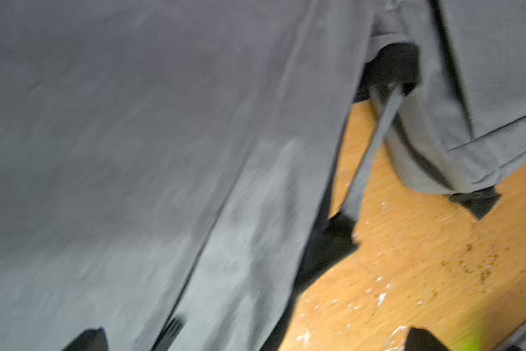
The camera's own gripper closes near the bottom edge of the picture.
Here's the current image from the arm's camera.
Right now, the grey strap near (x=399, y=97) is 24.9 centimeters from the gripper tips.
